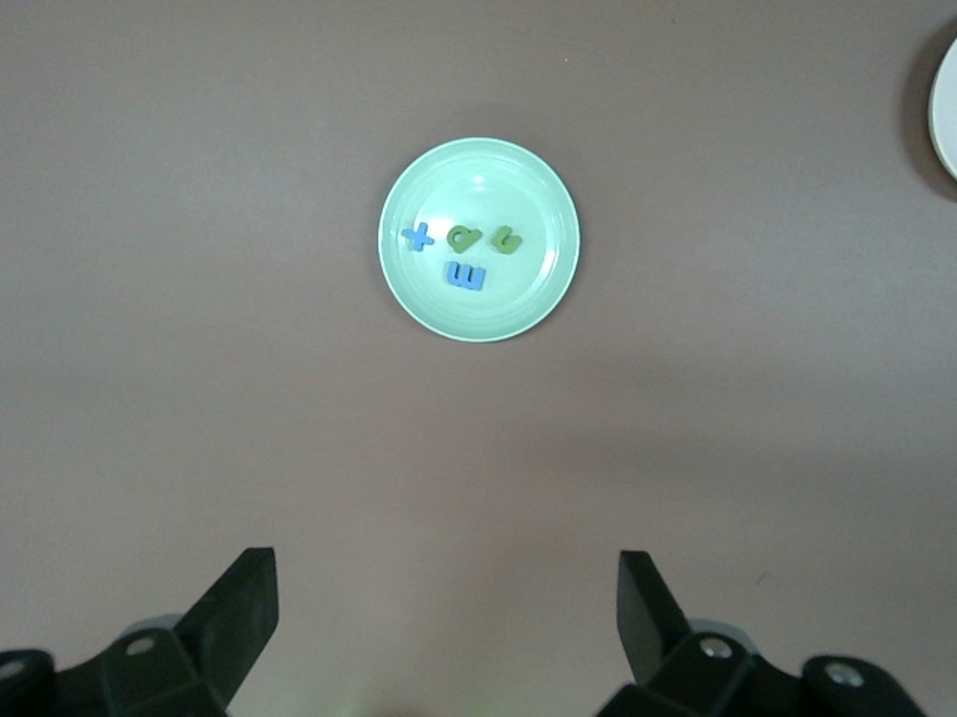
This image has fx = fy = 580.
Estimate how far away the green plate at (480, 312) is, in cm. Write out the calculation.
True size ≈ 19.9 cm
Opposite edges: (434, 330), (524, 150)
Size in pixels = √((524 − 434)² + (330 − 150)²) = 201 px
Distance = focal length × true size / size in pixels = 580 × 19.9 / 201 = 57.4 cm
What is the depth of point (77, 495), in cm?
64.2
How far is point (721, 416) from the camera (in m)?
0.63
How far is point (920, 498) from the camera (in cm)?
64.1
